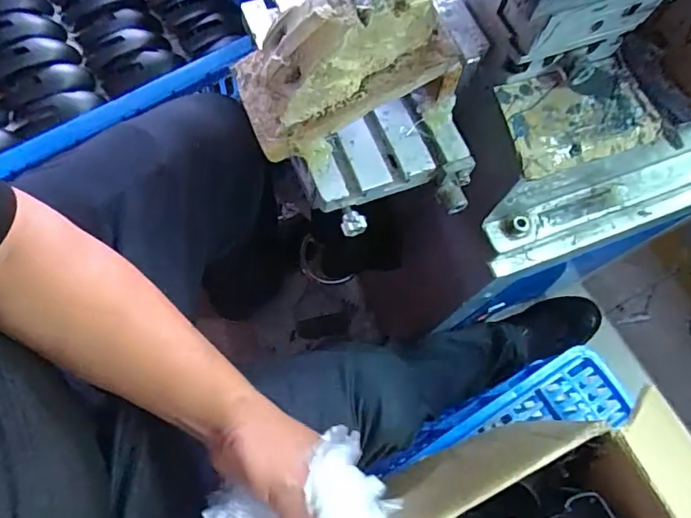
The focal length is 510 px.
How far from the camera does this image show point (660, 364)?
1.181 m

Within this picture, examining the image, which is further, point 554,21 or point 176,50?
point 176,50

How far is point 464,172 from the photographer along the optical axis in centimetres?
38.5

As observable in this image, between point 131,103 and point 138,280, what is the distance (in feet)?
0.821

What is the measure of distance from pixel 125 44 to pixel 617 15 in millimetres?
584

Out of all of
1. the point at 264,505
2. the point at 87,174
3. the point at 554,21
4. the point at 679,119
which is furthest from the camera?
the point at 87,174

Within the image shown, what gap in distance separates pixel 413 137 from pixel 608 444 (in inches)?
13.12

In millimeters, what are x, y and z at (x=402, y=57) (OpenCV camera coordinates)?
(38, -136, 344)

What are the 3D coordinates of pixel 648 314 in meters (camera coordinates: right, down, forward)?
(0.659, 0.119, 1.168)

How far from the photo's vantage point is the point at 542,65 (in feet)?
1.282

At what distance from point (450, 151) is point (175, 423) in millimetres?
302

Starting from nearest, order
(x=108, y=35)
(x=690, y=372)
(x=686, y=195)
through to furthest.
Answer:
1. (x=686, y=195)
2. (x=108, y=35)
3. (x=690, y=372)

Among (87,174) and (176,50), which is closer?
(87,174)

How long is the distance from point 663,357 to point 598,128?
98.6 cm

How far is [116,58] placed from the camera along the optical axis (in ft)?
2.198

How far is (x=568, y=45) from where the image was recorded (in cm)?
37.8

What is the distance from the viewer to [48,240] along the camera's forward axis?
357 mm

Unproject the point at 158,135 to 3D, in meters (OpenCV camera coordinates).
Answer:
(-0.193, -0.128, 0.516)

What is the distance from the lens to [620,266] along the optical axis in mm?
1220

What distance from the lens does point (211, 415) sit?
0.394 metres

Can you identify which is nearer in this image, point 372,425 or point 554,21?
point 554,21

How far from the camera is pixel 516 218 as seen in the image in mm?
481

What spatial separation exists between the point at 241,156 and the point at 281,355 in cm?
53.3
